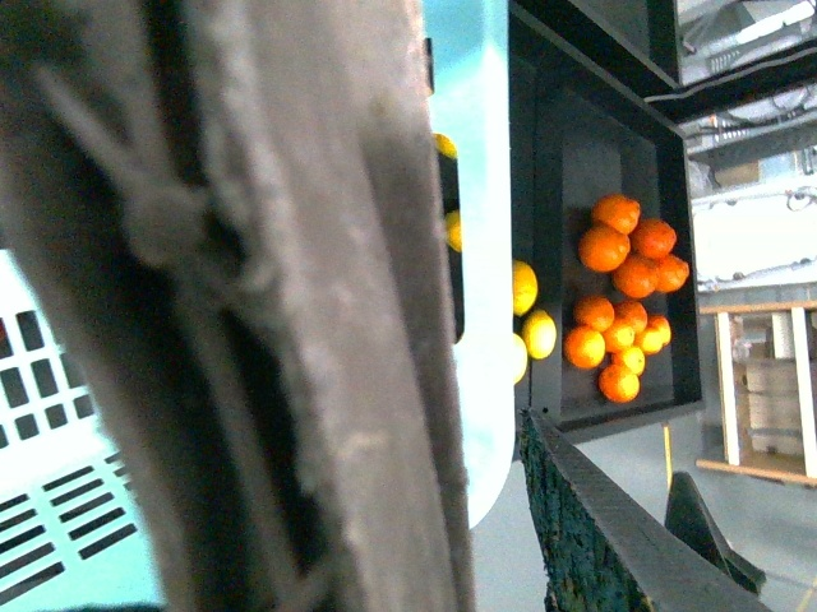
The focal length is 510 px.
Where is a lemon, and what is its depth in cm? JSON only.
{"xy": [540, 328], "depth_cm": 78.0}
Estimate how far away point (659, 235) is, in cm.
103.6
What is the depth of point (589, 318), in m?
0.888
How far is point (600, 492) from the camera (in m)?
0.075
